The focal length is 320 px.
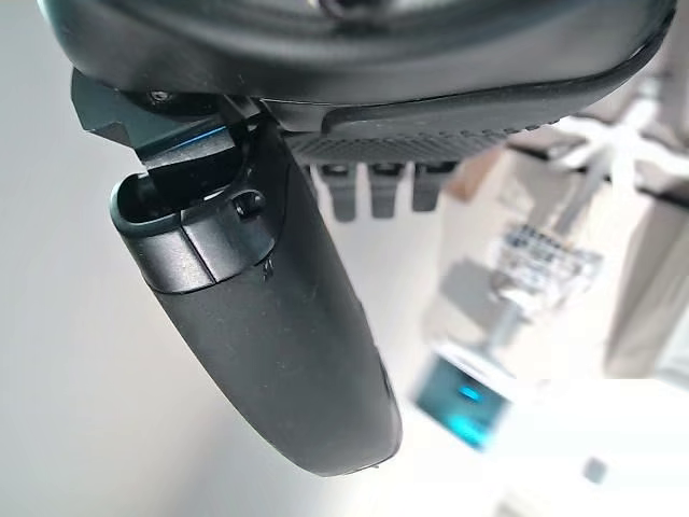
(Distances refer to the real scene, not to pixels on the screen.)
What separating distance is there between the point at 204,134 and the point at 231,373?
1.92 inches

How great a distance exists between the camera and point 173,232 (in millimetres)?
56

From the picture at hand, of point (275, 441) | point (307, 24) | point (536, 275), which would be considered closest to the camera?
point (307, 24)

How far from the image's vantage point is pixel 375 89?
1.95 inches

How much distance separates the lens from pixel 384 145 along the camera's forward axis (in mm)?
76

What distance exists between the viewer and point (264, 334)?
6.7cm

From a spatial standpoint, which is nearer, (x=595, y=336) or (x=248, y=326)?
(x=248, y=326)

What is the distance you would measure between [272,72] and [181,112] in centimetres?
1.9

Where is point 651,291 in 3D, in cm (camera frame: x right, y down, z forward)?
(90.2, 6.4, 94.9)

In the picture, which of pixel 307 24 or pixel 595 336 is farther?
pixel 595 336

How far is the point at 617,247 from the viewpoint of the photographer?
1.072 metres

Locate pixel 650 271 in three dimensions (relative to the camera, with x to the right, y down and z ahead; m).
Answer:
(0.956, 0.008, 1.009)

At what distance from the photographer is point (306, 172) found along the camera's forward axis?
87 millimetres

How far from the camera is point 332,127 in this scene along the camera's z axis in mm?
66

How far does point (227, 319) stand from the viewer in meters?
0.064

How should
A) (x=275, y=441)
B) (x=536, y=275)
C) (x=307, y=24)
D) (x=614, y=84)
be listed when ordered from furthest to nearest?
(x=536, y=275), (x=275, y=441), (x=614, y=84), (x=307, y=24)

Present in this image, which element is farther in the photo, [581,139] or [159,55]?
[581,139]

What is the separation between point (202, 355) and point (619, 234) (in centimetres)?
139.4

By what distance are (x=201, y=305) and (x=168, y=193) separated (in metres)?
0.021

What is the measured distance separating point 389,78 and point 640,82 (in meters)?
1.209

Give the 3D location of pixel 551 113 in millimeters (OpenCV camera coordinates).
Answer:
(43, -32, 68)

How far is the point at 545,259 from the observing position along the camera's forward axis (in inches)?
36.36

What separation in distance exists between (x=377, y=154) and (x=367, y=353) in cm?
5.0
